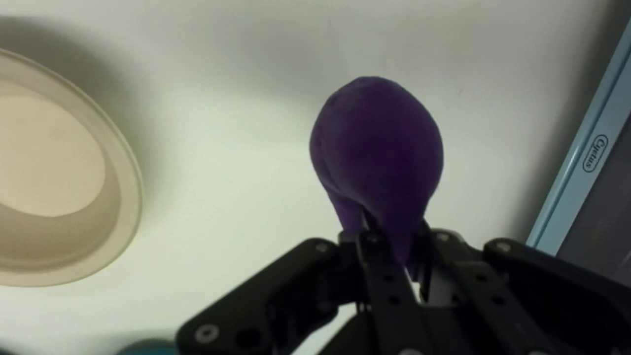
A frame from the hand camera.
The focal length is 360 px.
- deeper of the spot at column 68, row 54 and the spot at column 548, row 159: spot at column 548, row 159
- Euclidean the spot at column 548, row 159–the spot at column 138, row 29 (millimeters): 307
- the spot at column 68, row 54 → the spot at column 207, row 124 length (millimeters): 87
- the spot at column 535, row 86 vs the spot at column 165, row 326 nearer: spot at column 535, row 86
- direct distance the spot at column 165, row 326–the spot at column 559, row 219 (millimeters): 332
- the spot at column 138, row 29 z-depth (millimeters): 213
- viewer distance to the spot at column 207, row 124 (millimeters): 243
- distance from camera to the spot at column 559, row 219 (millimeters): 258
